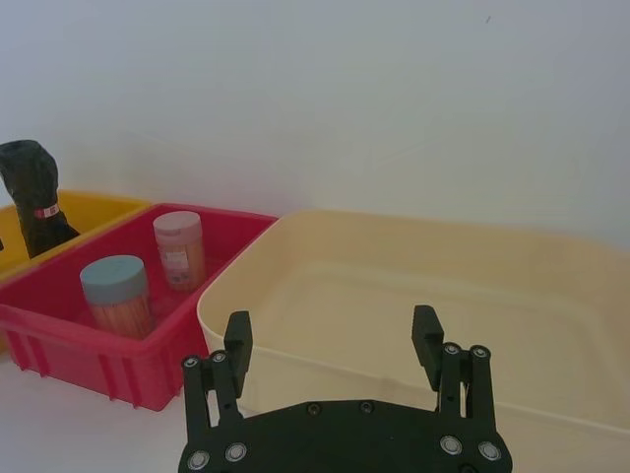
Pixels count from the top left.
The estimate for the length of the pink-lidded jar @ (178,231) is 8.9 cm.
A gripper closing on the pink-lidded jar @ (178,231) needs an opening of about 4.6 cm.
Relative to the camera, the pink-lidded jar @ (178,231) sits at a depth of 40.9 cm.
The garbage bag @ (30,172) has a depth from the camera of 40.2 cm.
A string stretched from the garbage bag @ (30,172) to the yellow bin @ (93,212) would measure 14.6 cm.
